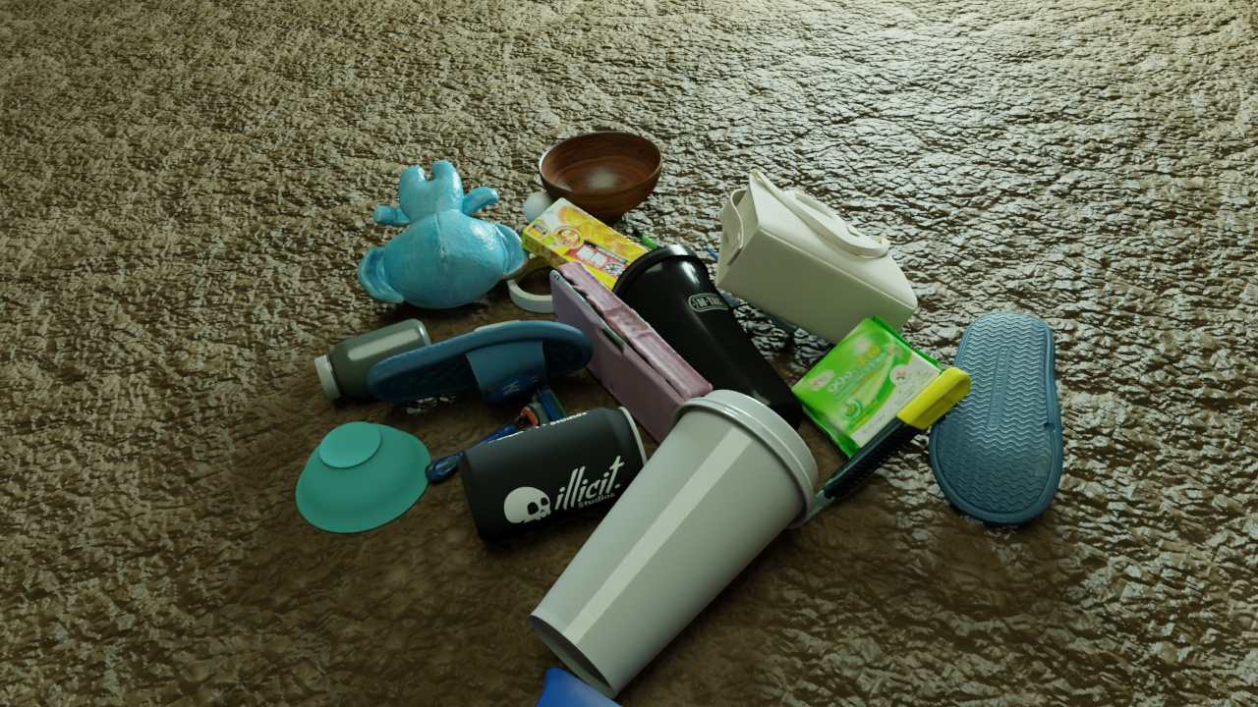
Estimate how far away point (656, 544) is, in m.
0.606
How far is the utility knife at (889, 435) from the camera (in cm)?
74.7
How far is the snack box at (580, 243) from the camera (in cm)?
97.6
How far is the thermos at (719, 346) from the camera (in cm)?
83.8
